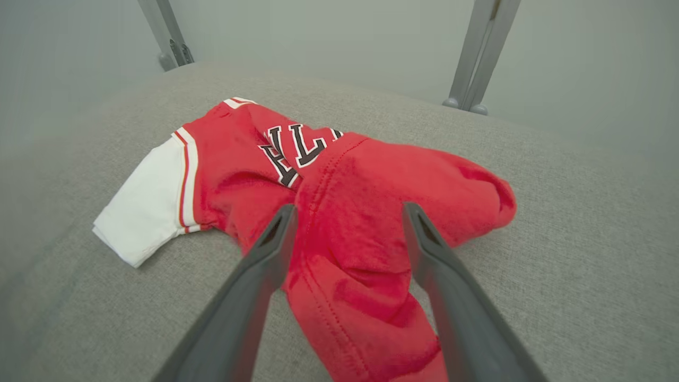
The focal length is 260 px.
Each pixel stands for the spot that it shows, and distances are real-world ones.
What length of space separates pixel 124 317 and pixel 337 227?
170 millimetres

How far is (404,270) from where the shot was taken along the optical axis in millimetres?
160

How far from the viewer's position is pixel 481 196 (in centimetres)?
15.6

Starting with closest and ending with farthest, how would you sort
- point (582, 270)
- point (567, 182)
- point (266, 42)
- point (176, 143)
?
point (582, 270), point (567, 182), point (176, 143), point (266, 42)

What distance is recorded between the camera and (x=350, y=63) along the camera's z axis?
2.279 feet

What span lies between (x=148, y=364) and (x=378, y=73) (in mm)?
695

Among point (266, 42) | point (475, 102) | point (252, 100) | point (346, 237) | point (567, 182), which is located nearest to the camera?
point (346, 237)

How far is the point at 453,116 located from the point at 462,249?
0.694ft

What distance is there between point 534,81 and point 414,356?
0.62 metres

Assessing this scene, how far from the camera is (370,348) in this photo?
0.13 m

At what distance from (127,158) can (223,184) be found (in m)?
0.17

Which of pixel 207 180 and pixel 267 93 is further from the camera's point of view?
pixel 267 93

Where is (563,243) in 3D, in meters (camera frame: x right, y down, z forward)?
(0.178, 0.043, 0.202)

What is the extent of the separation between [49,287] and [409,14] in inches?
27.46

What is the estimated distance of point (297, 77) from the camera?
16.87 inches

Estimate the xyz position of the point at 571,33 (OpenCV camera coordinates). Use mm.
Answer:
(416, -281, 445)

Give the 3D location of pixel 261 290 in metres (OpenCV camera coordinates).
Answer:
(-0.022, 0.029, 0.075)

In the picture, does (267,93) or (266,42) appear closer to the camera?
(267,93)

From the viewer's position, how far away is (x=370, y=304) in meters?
0.15

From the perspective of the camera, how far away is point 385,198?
16.0 cm

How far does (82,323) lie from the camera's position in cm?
18.4

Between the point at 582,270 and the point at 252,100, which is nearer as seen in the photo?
the point at 582,270

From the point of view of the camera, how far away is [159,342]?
0.17 meters
